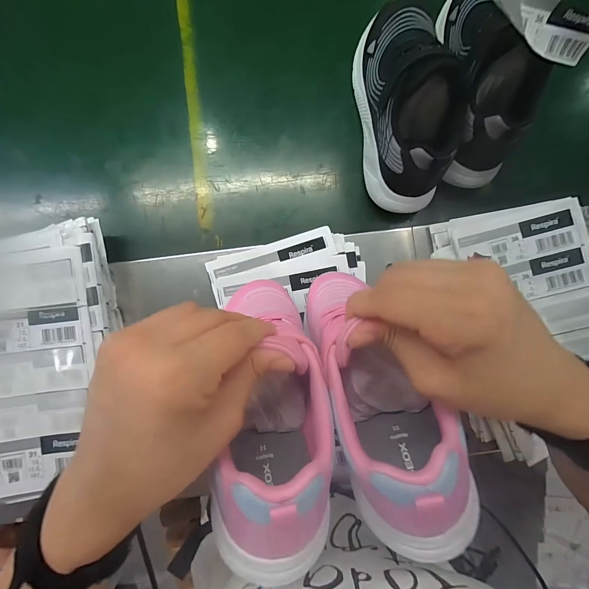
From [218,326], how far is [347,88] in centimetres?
37.3

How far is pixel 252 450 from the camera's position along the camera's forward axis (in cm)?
21.2

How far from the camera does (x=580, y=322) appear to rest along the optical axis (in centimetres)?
33.5

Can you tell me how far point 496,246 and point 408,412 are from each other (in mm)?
233

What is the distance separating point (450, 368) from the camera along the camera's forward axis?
0.151 metres

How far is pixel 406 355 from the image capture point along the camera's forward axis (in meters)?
0.167

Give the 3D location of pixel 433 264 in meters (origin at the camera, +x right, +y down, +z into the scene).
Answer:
(0.074, -0.016, 0.162)

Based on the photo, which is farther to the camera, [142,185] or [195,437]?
[142,185]

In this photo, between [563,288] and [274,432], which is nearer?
[274,432]

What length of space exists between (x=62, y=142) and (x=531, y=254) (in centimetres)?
56.6

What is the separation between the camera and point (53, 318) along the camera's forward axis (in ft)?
1.010

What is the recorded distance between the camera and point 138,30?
387mm

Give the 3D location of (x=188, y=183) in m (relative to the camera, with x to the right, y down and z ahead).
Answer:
(-0.132, -0.138, 0.378)

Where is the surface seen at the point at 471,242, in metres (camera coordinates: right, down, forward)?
(0.197, -0.058, 0.340)

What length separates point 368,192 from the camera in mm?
376

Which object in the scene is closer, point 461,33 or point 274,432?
point 274,432

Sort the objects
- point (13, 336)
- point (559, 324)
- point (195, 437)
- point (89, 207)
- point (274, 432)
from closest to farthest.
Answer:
point (195, 437)
point (274, 432)
point (13, 336)
point (559, 324)
point (89, 207)

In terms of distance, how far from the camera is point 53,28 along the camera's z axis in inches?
14.95

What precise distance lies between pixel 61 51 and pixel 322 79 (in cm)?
32.9

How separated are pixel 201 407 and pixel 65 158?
1.317 ft

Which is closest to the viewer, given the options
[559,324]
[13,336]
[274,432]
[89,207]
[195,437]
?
[195,437]

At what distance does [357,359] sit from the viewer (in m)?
0.201

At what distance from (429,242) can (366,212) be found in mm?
83
